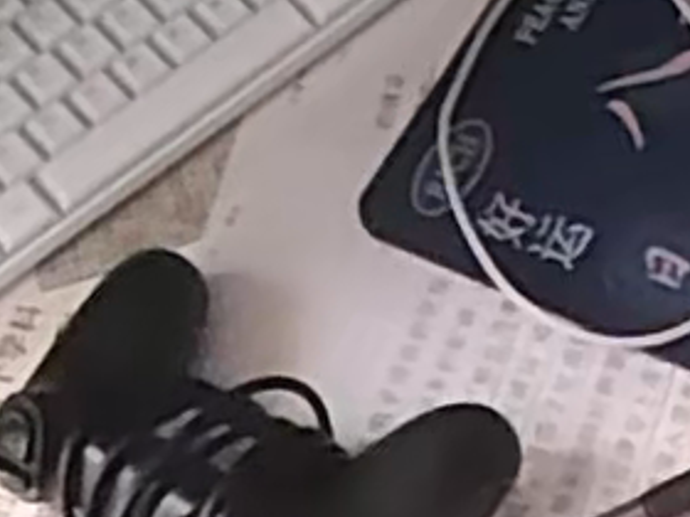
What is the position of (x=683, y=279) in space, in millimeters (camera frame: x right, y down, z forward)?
(114, 7, 529)

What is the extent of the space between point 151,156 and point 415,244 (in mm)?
100

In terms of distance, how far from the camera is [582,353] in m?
0.52

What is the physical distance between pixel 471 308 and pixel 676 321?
2.67 inches

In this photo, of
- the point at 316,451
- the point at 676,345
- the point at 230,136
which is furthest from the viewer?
the point at 230,136

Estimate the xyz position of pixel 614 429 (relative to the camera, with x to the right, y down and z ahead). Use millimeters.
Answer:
(86, 55, 507)

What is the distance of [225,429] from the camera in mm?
472

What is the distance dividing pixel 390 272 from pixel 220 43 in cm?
10.7

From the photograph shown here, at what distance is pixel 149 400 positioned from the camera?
0.48 meters

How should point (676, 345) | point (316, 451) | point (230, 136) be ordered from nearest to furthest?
point (316, 451)
point (676, 345)
point (230, 136)

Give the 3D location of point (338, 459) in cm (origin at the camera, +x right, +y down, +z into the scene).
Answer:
(-0.2, 5.7, 46.1)

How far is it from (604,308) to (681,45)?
11.4 centimetres

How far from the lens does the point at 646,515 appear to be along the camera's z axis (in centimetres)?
48.2

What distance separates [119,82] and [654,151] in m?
0.19

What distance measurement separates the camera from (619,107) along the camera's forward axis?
571 millimetres

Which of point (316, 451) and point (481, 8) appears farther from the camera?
point (481, 8)

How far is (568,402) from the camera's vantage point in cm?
51.4

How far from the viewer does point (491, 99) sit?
57.7cm

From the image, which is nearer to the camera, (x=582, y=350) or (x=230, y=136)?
(x=582, y=350)

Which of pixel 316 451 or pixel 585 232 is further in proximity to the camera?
pixel 585 232

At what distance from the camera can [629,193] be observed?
1.812 ft

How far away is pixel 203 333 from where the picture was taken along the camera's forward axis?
0.53 metres
